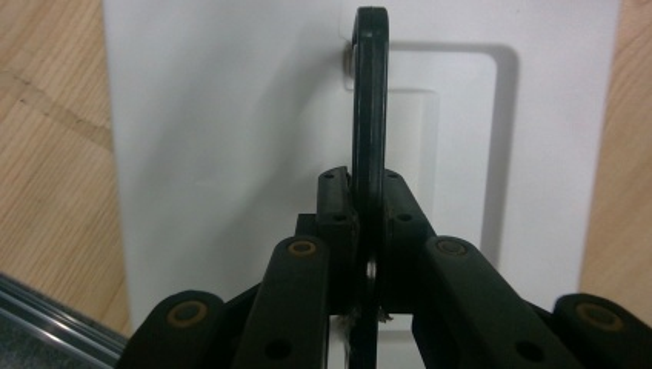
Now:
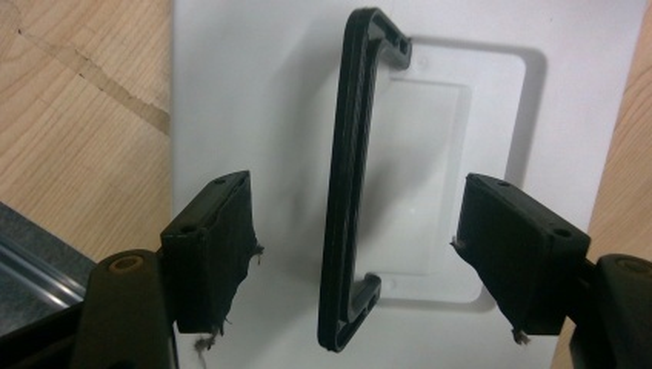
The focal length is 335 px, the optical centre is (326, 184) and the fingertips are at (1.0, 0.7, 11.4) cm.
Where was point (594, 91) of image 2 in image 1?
[573, 84]
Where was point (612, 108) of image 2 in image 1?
[595, 100]
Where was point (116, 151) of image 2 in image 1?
[68, 179]
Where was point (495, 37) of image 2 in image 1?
[460, 36]
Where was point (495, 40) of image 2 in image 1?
[460, 40]
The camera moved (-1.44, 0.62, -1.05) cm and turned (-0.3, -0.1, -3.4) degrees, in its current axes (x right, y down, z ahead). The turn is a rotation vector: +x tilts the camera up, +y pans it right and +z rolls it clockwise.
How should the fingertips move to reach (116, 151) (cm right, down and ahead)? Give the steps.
Same point in image 1: (68, 179)
Lens distortion: small
Corrected for the turn = (68, 179) rotated by (0.3, 0.1, 3.4) degrees = (70, 162)
Shift in x = 70 − 116 = -46 px
Pixels from centre = 70 − 326 = -256 px
Depth = (focal length × move right − pixels from centre × move ahead) ÷ shift = (335 × (-1.44) − (-256) × (-1.05)) ÷ (-46) = (-482.4 − 268.8) ÷ (-46) = -751.2 ÷ (-46) = 16.3 cm
Right of the camera = (x − centre x) × depth ÷ focal length = (116 − 326) × 16.3 ÷ 335 = -10.2 cm
Down from the camera = (y − centre y) × depth ÷ focal length = (151 − 184) × 16.3 ÷ 335 = -1.6 cm
Offset = (right, down, depth) − fingertips = (-10.2, -1.6, 16.3) − (1.0, 0.7, 11.4) = (-11.2, -2.3, 4.9) cm
Is that point where the fingertips would close? no
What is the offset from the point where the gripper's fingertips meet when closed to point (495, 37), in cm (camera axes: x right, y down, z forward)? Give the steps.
Same point in image 1: (460, 36)
Lens distortion: small
Corrected for the turn = (460, 36) rotated by (0.3, 0.1, 3.4) degrees = (470, 42)
Shift in x = 470 − 495 = -25 px
Pixels from centre = 470 − 326 = 144 px
Depth = (focal length × move right − pixels from centre × move ahead) ÷ shift = (335 × (-1.44) − 144 × (-1.05)) ÷ (-25) = (-482.4 − (-151.2)) ÷ (-25) = -331.2 ÷ (-25) = 13.2 cm
Right of the camera ≈ 6.8 cm
Down from the camera ≈ -5.9 cm
Offset = (right, down, depth) − fingertips = (6.8, -5.9, 13.2) − (1.0, 0.7, 11.4) = (5.8, -6.6, 1.8) cm
Is that point where the fingertips would close? no
